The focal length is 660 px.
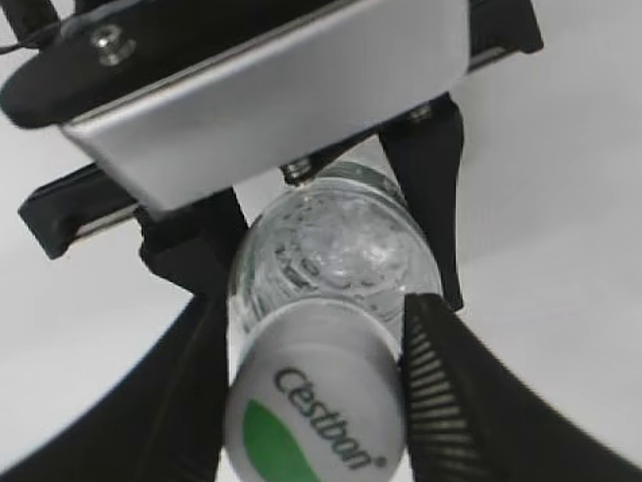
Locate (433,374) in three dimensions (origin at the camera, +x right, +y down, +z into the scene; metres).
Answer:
(0.016, 0.019, 0.098)

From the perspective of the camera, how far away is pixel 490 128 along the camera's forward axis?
272 millimetres

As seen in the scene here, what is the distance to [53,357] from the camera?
311 mm

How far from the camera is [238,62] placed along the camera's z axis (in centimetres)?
10.3

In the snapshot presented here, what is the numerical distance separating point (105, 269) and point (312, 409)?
0.215m

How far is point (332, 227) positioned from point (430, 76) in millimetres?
62

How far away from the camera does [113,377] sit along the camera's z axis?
310 mm

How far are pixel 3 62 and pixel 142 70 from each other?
21.9cm

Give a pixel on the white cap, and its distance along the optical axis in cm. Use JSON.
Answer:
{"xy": [314, 424], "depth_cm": 10.9}

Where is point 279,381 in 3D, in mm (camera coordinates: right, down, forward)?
(-7, 23, 109)

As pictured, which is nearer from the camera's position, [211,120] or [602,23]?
[211,120]

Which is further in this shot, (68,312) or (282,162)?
(68,312)

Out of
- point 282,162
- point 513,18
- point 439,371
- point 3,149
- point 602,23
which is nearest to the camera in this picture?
point 439,371

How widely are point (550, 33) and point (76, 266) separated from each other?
22.7 cm

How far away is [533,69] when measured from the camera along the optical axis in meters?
0.266

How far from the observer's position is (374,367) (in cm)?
10.9

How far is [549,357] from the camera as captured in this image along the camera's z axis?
28.7 cm

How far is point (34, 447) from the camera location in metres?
0.321
